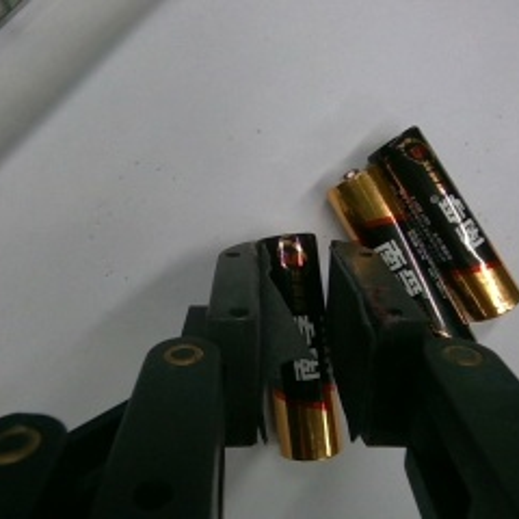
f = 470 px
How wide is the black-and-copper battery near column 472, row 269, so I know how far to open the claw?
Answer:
1.2cm
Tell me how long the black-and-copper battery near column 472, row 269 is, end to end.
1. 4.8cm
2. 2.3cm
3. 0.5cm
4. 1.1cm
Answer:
1
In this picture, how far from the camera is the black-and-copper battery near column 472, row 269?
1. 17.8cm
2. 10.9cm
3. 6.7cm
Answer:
2
